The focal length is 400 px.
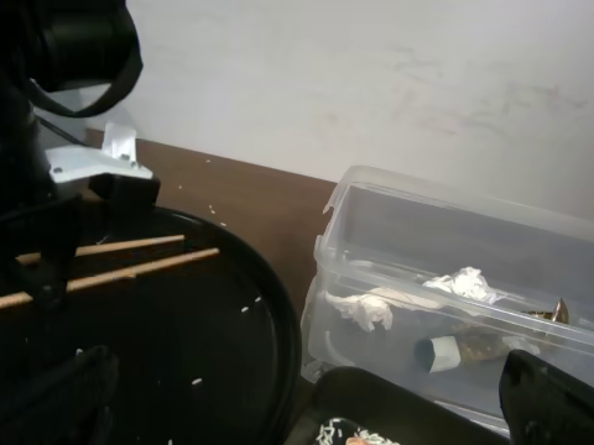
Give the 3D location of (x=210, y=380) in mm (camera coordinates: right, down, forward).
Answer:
(-59, 109, 278)

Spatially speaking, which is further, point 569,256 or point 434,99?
point 434,99

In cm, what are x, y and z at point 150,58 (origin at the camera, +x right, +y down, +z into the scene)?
(-21.7, -24.3, 59.6)

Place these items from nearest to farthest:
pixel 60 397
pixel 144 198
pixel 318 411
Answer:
pixel 60 397 → pixel 318 411 → pixel 144 198

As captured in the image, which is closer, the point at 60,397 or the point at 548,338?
the point at 60,397

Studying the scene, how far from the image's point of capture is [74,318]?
1.018 ft

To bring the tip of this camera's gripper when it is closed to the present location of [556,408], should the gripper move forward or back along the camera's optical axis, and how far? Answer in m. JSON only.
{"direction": "back", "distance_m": 0.022}

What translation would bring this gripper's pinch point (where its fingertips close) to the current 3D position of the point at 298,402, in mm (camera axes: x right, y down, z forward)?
(-1, 87, 175)

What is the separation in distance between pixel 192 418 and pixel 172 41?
51.3 centimetres

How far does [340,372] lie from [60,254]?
217 mm

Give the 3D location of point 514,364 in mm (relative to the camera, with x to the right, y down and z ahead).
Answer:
(49, 32, 88)

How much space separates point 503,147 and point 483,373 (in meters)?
0.390

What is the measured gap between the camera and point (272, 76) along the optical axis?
568 mm

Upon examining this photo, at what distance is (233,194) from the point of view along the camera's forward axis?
1.761 ft

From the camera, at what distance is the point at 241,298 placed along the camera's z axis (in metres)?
0.353

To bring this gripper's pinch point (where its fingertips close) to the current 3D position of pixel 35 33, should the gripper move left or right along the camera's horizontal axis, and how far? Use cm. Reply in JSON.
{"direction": "left", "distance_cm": 14.7}

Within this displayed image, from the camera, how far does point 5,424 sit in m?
0.063

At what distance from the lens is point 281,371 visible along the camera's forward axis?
28.5cm

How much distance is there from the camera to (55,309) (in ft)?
1.034

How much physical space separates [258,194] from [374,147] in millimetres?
185

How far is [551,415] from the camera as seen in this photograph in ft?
0.245

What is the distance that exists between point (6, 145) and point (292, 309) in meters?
0.220

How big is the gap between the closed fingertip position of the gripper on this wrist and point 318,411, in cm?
18.5

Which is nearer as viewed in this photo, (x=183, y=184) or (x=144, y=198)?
(x=144, y=198)

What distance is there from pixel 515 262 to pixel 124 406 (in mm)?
370

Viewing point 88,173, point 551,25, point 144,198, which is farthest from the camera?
point 551,25

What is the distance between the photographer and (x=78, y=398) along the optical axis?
0.081m
